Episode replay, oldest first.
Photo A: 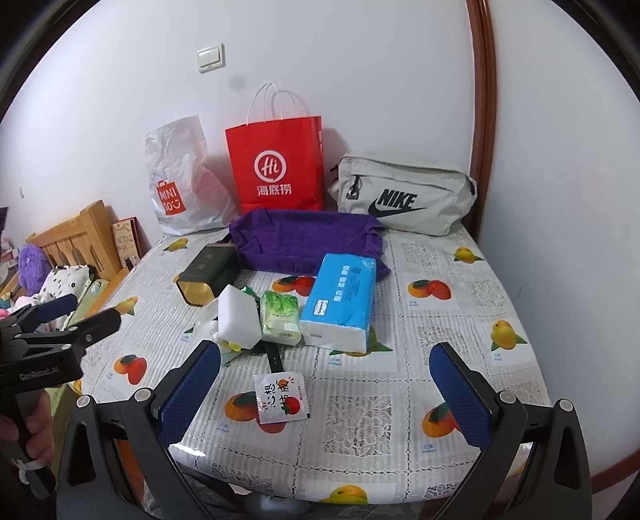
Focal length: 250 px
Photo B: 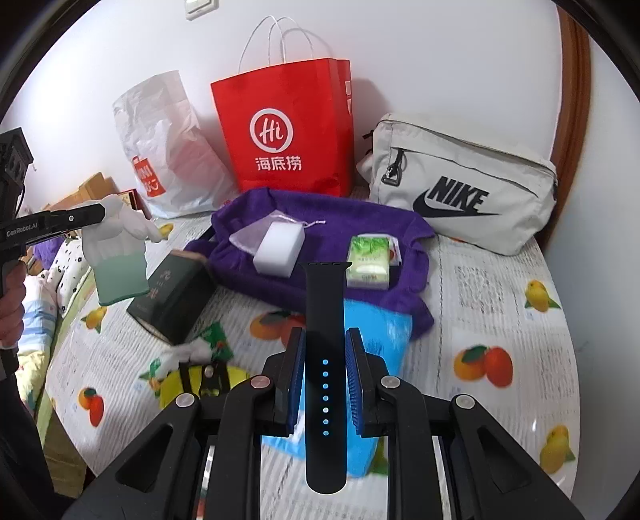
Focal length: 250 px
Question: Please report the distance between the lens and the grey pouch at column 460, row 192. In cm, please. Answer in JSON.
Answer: {"result_cm": 32.0}

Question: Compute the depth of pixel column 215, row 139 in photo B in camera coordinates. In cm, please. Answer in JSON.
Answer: {"result_cm": 51.1}

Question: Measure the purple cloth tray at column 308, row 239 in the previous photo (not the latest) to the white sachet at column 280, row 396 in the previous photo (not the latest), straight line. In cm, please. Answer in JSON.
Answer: {"result_cm": 37.4}

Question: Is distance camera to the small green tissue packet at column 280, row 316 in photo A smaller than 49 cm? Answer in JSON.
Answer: {"result": true}

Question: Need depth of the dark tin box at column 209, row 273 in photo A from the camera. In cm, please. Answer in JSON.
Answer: {"result_cm": 38.9}

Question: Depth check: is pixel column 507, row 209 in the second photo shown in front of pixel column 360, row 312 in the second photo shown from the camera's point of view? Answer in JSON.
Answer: {"result": false}

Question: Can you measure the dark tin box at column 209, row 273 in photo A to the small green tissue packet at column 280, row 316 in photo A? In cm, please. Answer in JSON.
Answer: {"result_cm": 15.8}

